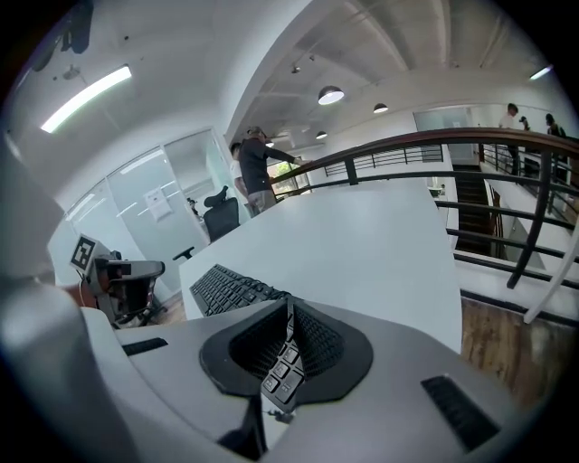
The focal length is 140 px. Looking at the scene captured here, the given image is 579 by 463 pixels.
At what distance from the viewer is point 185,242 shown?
1874 millimetres

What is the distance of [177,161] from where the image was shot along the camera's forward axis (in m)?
1.65

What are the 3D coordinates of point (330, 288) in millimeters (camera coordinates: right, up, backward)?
(66, -94, -214)

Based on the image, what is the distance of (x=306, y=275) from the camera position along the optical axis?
267 mm

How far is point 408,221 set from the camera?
283 millimetres

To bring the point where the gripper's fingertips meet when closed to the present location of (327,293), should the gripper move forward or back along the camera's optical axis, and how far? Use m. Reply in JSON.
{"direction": "forward", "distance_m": 0.103}

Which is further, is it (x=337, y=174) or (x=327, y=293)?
(x=337, y=174)

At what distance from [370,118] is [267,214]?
16.865 ft

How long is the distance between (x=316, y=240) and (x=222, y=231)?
3.711 feet

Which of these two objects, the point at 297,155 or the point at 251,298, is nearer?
the point at 251,298

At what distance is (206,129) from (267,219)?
7.394 ft

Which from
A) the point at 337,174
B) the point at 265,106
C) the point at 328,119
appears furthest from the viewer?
the point at 337,174

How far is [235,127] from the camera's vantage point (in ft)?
5.99

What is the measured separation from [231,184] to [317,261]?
232.7 cm

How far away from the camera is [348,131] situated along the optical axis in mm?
4117

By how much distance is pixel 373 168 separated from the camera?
4.30m

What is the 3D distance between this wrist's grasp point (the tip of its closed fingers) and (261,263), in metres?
0.28

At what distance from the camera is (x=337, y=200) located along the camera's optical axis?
64.3cm

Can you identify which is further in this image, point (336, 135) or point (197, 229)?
point (336, 135)

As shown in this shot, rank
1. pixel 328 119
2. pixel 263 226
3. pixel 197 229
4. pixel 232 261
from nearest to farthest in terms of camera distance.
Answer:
pixel 232 261
pixel 263 226
pixel 197 229
pixel 328 119

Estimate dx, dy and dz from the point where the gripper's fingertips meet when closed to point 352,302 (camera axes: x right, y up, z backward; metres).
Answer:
(0.096, -0.049, -0.070)

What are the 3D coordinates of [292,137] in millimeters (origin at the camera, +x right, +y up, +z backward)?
(55, 3465, -4405)

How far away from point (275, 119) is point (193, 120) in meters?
3.28

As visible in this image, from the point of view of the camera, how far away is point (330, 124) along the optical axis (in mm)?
4313

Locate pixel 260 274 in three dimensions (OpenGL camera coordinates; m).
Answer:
(-0.076, -0.103, -0.324)

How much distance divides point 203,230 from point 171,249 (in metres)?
0.61

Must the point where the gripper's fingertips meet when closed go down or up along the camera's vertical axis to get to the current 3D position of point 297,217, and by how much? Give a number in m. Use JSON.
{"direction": "up", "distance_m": 0.122}
